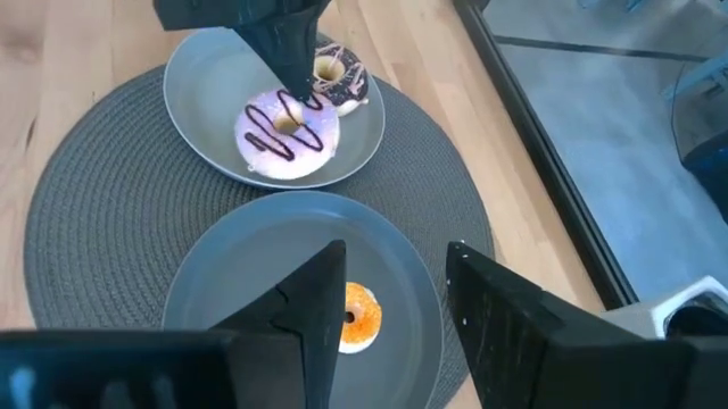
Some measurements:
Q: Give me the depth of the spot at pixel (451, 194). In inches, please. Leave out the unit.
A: 15
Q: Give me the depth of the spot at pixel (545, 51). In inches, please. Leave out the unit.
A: 95
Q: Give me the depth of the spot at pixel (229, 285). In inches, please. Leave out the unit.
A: 10
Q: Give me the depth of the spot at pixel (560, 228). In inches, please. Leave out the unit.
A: 16
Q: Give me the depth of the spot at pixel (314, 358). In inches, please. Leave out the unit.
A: 3
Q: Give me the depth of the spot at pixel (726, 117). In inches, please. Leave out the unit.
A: 98
